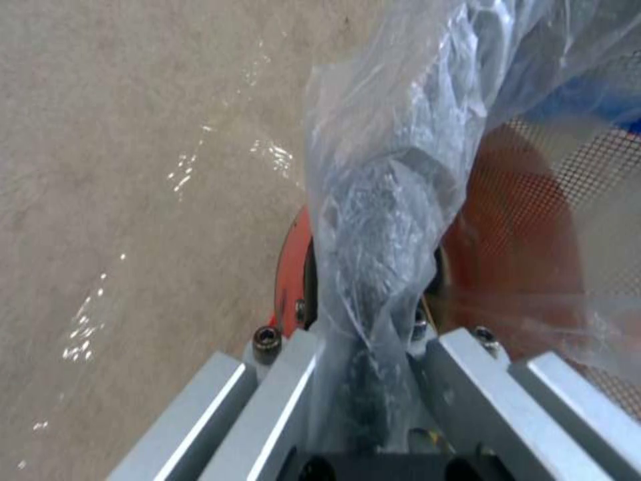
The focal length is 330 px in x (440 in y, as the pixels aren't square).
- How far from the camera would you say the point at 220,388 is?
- 0.077 m.
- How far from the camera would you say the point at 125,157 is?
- 0.478 m.
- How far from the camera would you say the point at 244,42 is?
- 0.620 m.
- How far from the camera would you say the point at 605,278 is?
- 0.179 m.
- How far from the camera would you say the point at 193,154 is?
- 0.513 m.
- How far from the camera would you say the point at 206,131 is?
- 0.535 m.
